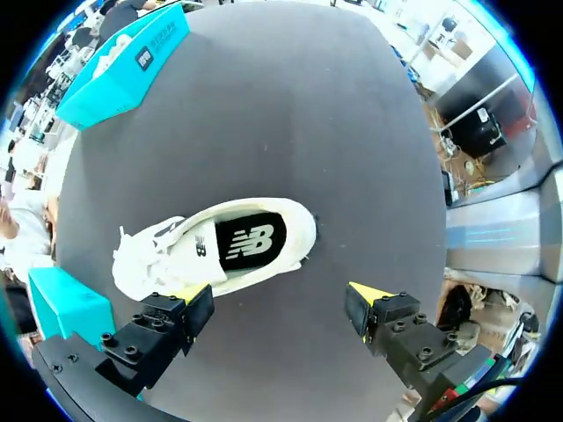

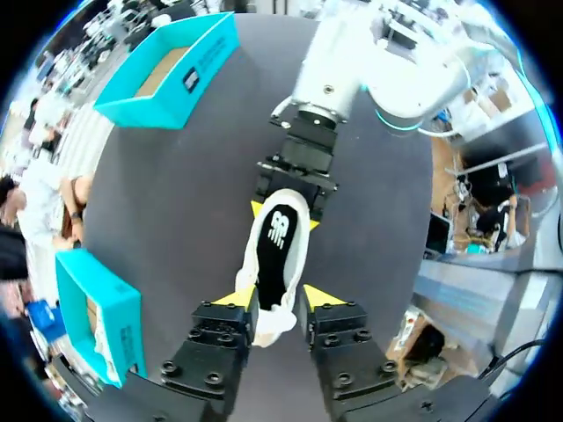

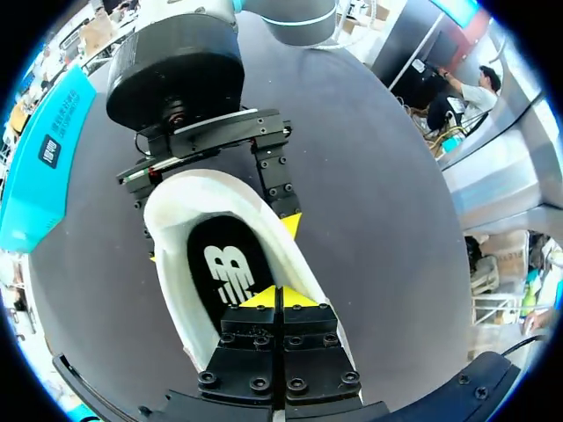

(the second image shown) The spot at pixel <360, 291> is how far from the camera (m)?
0.345
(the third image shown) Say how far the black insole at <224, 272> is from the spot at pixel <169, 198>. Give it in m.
0.081
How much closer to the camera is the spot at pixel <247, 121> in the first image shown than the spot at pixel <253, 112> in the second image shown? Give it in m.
0.109
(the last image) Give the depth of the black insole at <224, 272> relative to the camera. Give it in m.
0.131
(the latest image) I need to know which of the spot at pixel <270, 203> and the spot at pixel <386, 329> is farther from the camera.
spot at pixel <386, 329>
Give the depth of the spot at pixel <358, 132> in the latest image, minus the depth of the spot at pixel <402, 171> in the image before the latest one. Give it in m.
-0.142
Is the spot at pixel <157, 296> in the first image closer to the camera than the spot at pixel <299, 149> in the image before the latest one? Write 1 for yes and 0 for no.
1
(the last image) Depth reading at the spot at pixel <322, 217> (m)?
0.190
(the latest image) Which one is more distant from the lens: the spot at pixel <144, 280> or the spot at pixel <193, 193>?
spot at pixel <144, 280>
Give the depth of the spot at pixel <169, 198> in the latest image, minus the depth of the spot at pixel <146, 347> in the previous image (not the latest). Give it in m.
-0.254
